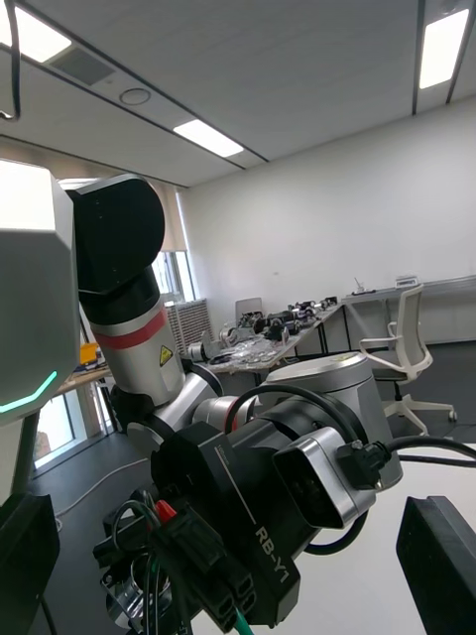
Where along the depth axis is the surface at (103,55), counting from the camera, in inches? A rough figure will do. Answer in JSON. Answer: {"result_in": 98}
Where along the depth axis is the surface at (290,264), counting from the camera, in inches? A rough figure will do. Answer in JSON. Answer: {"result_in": 202}
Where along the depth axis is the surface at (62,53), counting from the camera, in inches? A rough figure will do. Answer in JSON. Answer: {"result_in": 94}
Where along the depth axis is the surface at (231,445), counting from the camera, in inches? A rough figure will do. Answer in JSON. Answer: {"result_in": 10}
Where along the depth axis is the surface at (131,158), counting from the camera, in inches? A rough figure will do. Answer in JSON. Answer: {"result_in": 164}
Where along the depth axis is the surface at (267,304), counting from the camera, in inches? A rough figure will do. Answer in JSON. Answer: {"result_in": 210}
